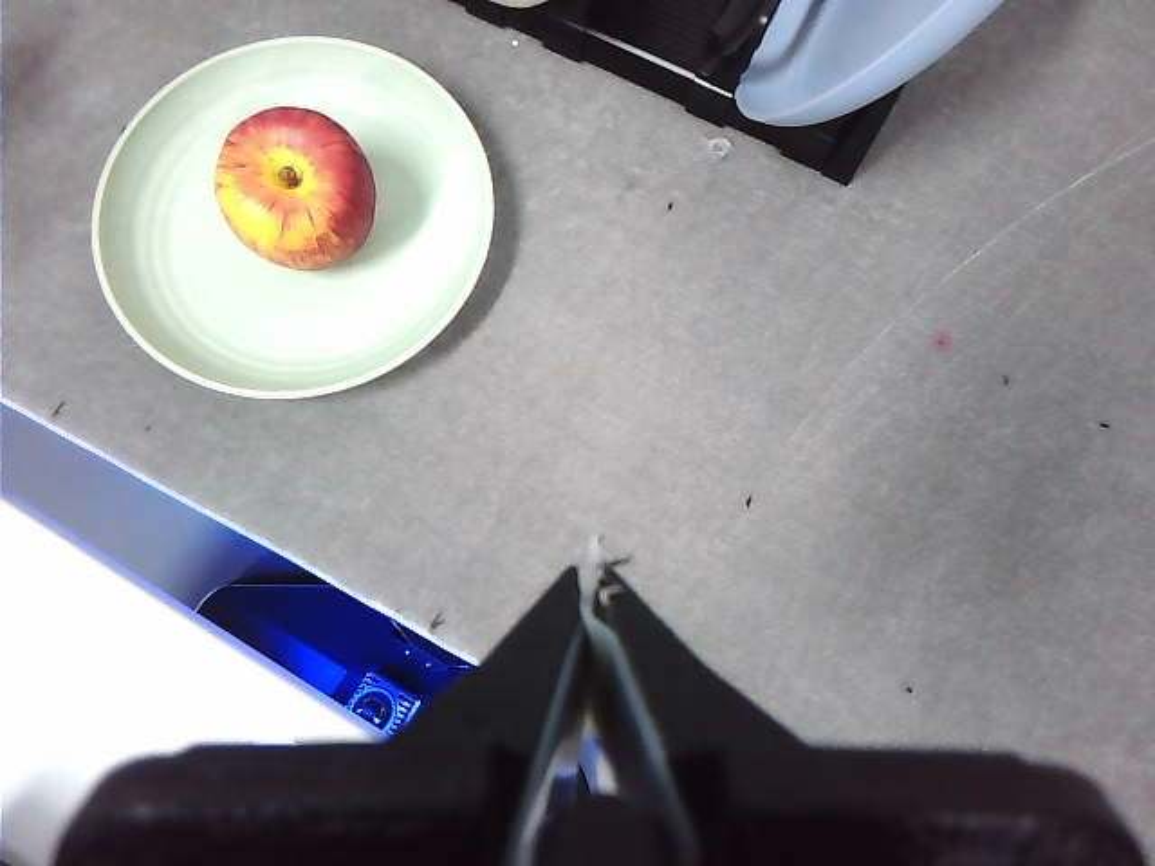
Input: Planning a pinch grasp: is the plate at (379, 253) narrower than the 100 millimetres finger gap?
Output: No
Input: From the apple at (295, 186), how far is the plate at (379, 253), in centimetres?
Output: 6.1 centimetres
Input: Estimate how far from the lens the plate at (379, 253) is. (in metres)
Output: 0.424 metres
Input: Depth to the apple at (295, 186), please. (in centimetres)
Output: 37.1 centimetres
